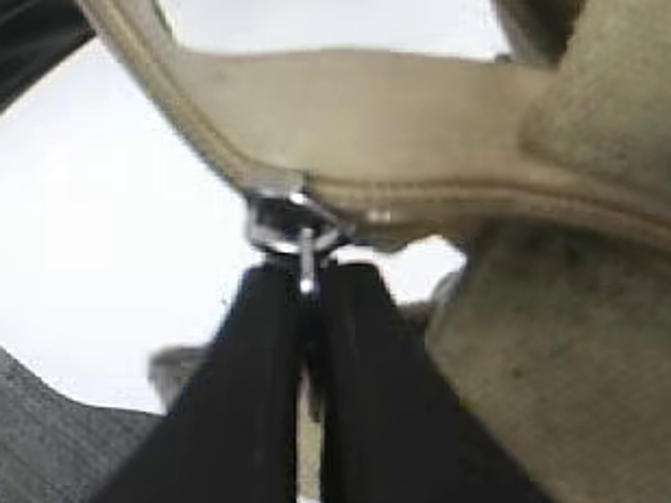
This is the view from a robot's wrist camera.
Which lies at a shorter distance from the camera: point (31, 96) or point (218, 421)?
Answer: Point (218, 421).
which is deeper point (177, 186) or point (27, 35)
Answer: Point (177, 186).
How far back from the lens is point (367, 286)? Answer in inches.
Answer: 4.4 in.
What's the depth to point (166, 303)? Answer in inches.
Answer: 16.1 in.
Where along the depth axis is point (210, 181), counting from the camera? Answer in inches.
Answer: 15.0 in.
Judging from the image, how far is point (166, 303) from point (367, 286)? Answer in inches.
Answer: 12.0 in.
For the log: distance between point (31, 96) and point (210, 181)? Answer in inches.
Answer: 3.4 in.
